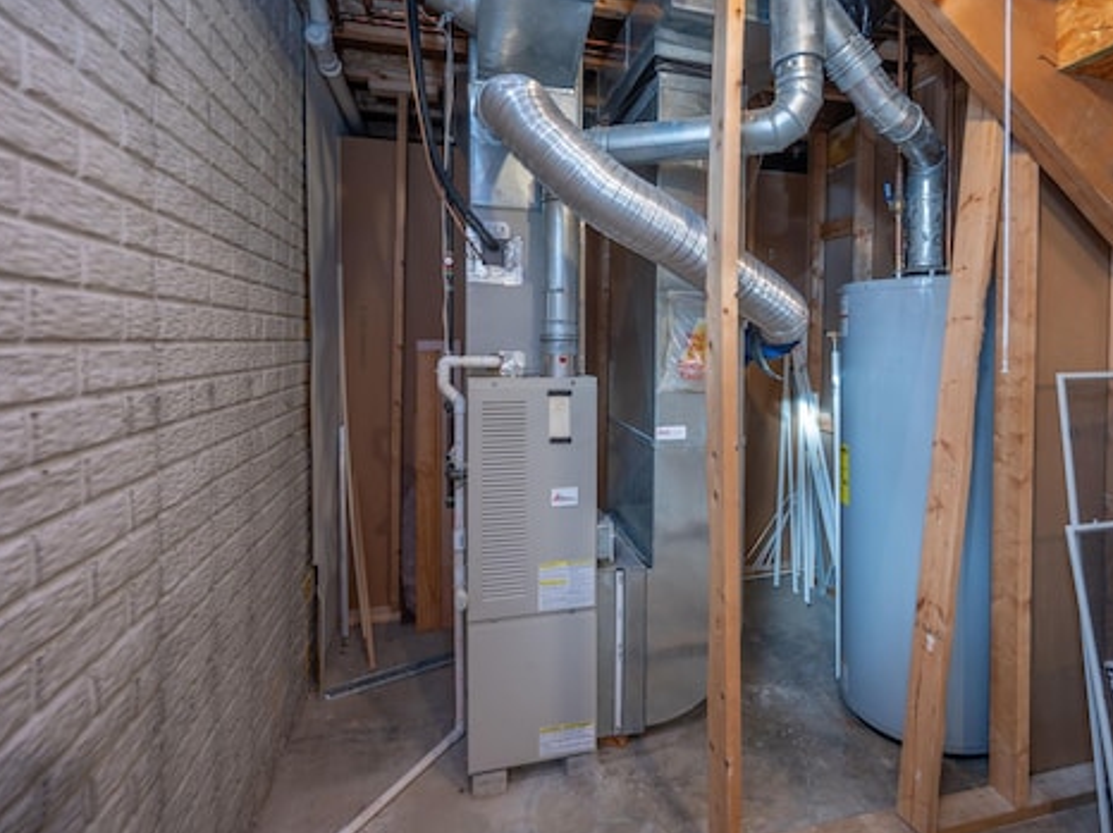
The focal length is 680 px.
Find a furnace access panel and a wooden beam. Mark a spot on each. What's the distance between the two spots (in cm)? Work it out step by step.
Furnace access panel: pixel (529, 569), depth ≈ 196.3 cm
Wooden beam: pixel (949, 471), depth ≈ 177.8 cm
Gap in the image plane ≈ 115.9 cm
Depth gap = 196.3 - 177.8 = 18.5 cm
Total distance = sqrt(gap in the image plane^2 + depth gap^2) = sqrt(115.9^2 + 18.5^2) = 117.4 cm
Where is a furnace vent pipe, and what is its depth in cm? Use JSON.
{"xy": [626, 201], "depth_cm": 181.7}
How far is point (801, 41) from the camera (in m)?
1.829
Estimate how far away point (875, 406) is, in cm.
211.8
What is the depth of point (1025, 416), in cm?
180.8
